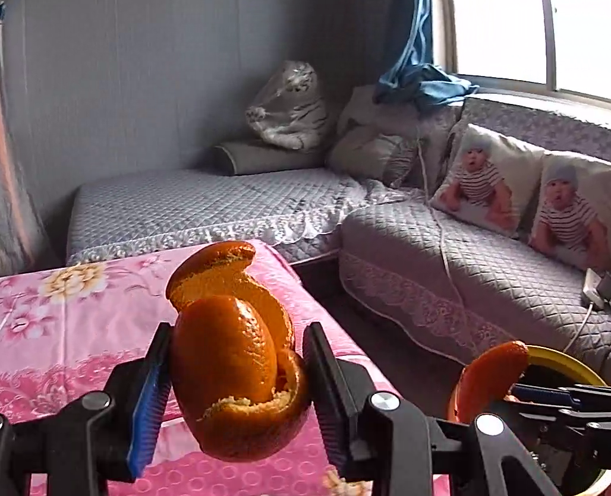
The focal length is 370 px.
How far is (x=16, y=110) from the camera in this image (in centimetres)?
129.8

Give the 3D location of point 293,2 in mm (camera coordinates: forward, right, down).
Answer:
(1927, -9, -1537)

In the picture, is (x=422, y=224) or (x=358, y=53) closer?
(x=422, y=224)

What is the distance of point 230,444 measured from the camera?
87 mm

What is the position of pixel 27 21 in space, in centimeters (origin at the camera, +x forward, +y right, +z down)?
(115.4, -132.2, -114.8)

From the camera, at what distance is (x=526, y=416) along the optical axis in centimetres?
16.0

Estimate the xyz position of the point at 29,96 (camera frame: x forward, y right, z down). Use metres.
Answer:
(1.317, -1.340, -0.767)

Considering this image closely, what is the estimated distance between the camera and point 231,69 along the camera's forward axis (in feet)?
6.203

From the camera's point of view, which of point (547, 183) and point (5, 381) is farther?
point (547, 183)

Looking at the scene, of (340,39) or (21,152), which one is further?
(340,39)

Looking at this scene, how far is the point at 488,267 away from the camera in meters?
0.914

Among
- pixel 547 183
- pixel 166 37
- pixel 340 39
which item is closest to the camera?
pixel 547 183

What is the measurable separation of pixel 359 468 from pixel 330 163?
6.541 feet

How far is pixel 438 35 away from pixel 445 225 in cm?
141.8

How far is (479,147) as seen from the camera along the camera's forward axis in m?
1.301

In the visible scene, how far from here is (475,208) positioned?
1244mm

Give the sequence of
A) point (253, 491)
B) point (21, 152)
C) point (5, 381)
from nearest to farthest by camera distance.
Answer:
point (253, 491) < point (5, 381) < point (21, 152)

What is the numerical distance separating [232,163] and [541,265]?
57.53 inches

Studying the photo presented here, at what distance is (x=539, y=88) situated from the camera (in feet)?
4.943

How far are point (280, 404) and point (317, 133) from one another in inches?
81.09

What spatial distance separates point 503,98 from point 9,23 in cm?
242.8

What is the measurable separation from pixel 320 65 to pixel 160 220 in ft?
5.315

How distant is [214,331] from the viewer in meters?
0.094
